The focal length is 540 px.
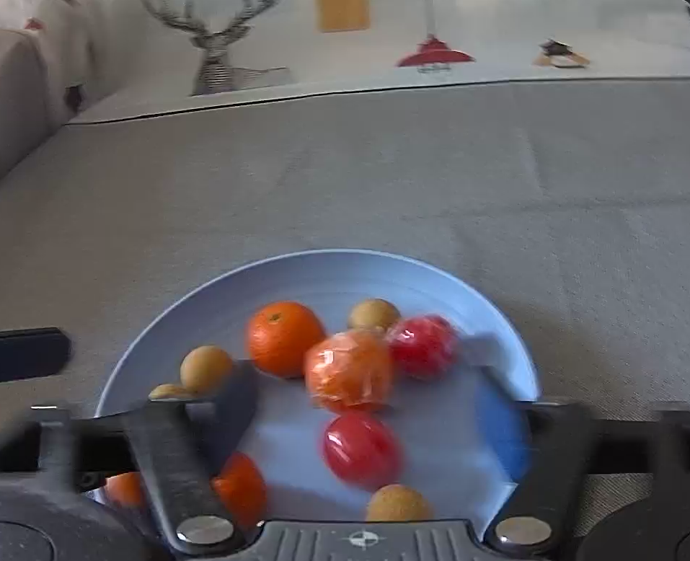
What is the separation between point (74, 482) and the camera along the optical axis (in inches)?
2.58

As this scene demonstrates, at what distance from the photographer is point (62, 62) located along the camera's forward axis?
555mm

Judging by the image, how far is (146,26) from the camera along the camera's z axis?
0.591 m

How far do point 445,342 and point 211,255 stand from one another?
184 mm

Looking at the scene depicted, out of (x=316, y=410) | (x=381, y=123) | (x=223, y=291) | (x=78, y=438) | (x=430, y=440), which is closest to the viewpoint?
(x=78, y=438)

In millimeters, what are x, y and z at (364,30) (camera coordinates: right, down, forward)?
(20, -280, 561)

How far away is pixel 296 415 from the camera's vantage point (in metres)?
0.245

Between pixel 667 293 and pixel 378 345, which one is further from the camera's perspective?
pixel 667 293

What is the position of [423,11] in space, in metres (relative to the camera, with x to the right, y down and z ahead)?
(0.086, -0.299, 0.543)

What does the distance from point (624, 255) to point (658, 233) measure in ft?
0.113

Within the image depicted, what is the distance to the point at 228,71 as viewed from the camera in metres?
0.574

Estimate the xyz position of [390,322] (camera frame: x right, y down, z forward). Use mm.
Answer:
(21, 20, 255)

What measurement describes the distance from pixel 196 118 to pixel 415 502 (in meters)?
0.454

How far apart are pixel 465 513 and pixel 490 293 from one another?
0.130 metres

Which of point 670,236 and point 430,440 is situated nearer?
point 430,440

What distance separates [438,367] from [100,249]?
0.274 metres

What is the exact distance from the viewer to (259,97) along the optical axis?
1.734 ft

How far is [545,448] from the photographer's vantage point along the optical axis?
7.9cm

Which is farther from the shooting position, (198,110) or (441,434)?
(198,110)

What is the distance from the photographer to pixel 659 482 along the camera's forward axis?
61 millimetres

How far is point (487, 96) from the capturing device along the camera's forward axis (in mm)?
459

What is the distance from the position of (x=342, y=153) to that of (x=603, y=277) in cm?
22.9

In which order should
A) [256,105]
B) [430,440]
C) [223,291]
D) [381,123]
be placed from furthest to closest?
[256,105] → [381,123] → [223,291] → [430,440]
